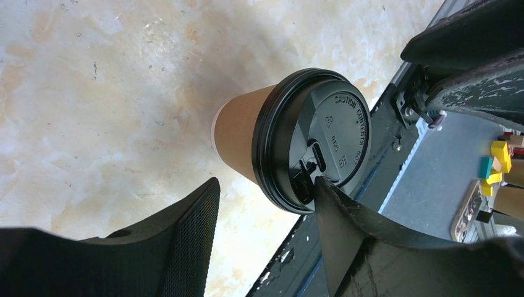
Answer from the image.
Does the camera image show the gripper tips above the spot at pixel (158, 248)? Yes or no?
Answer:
Yes.
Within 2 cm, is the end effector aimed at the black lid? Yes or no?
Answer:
no
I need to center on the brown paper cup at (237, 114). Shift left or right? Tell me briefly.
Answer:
Looks like left.
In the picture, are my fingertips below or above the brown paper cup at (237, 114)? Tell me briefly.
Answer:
In the picture, the fingertips are below the brown paper cup at (237, 114).
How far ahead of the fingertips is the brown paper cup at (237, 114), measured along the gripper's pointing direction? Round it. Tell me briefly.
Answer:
5 cm in the pointing direction.
